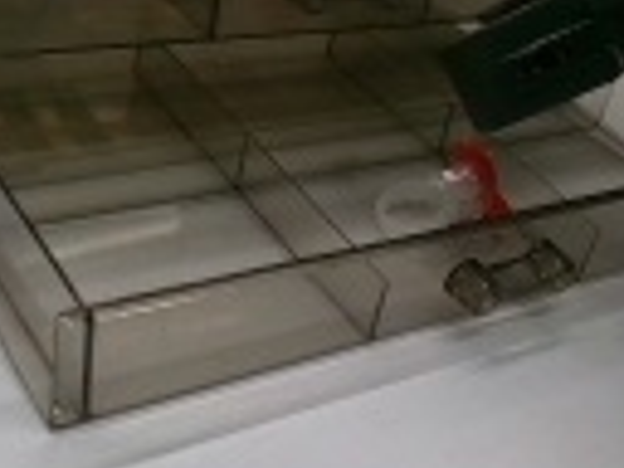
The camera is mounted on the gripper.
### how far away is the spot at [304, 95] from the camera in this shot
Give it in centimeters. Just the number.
34.7

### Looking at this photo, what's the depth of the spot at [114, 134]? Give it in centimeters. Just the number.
30.9

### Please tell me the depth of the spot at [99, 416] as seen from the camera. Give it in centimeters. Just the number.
21.8

